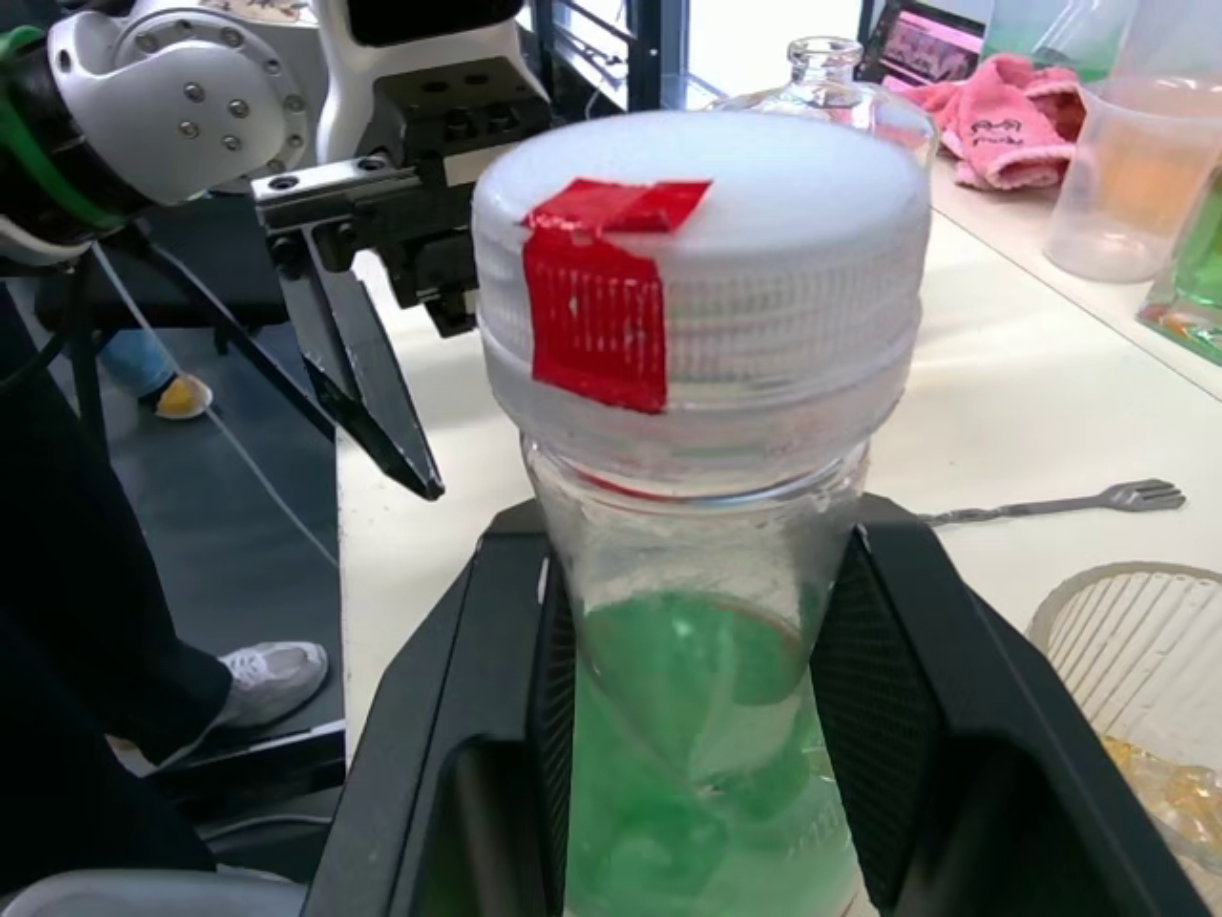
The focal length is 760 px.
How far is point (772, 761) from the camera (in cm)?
8.7
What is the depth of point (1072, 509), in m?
0.288
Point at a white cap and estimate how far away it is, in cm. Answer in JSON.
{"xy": [791, 268], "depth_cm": 5.5}
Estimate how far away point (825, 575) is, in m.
0.075
